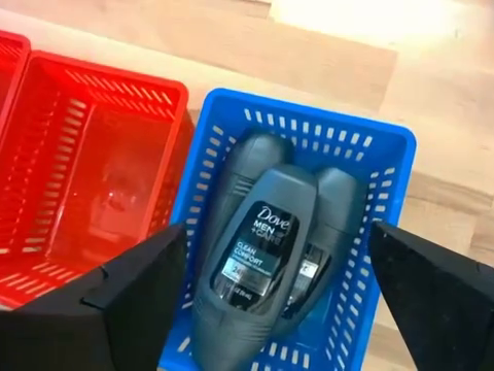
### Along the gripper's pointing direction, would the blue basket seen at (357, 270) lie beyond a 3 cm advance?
yes

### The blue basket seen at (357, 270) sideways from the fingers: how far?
right by 4.6 cm

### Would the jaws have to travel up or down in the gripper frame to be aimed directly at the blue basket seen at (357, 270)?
down

